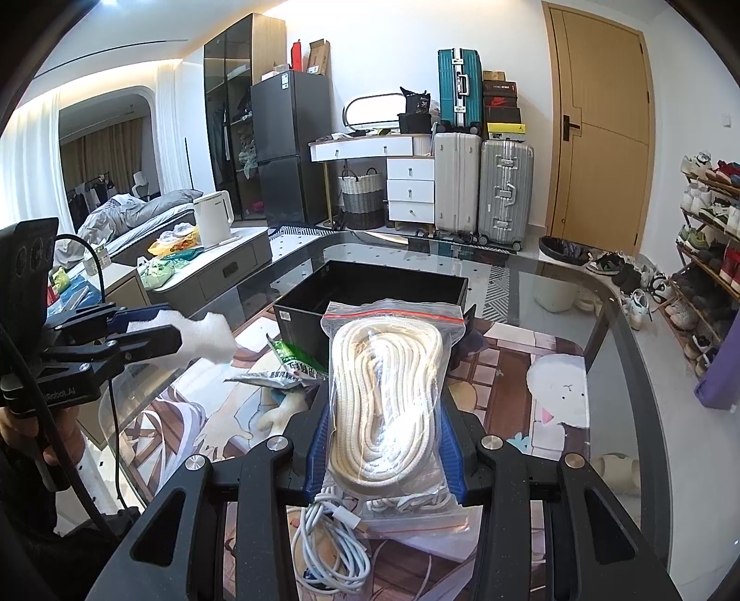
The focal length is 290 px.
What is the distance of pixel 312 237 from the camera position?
2073mm

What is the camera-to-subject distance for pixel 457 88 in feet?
4.30

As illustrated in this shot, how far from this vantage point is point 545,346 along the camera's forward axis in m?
0.31

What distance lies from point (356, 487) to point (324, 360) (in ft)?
0.66

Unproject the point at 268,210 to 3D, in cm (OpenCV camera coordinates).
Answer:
(-108.8, -103.5, 237.2)

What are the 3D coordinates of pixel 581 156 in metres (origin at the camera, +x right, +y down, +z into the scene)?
(1.528, -1.267, 1.522)

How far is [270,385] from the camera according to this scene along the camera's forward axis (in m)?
0.22

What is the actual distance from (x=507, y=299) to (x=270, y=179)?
2.45 m

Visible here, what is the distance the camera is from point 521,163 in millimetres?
1403

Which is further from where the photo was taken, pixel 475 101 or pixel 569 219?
pixel 569 219

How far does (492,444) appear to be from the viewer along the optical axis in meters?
0.08

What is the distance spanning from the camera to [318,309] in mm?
343

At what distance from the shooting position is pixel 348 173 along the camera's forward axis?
2.22m

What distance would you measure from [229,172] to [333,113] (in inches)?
49.33

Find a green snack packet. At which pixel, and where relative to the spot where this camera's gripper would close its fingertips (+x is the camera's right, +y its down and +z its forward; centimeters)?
(296, 364), offset (-7.3, 0.0, 9.5)

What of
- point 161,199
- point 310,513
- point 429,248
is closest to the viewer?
point 310,513

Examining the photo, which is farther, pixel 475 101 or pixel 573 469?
pixel 475 101

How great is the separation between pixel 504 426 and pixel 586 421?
92 mm
